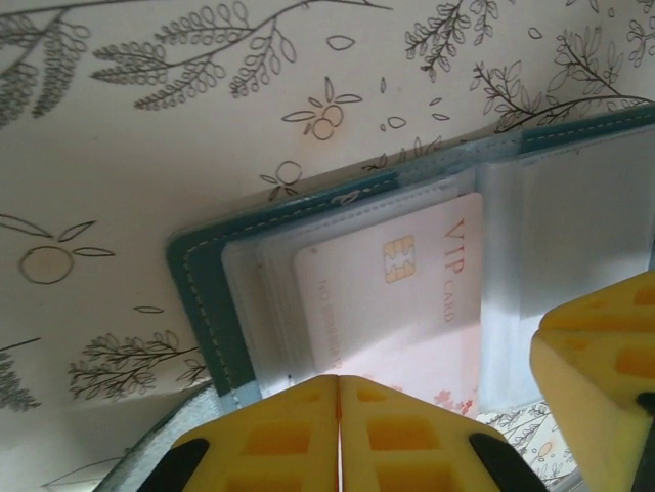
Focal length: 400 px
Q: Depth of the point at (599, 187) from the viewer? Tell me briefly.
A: That's 13.1 centimetres.
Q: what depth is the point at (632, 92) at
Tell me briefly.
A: I'd say 13.7 centimetres.
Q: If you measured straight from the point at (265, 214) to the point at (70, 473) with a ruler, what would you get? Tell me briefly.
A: Best guess: 7.7 centimetres.
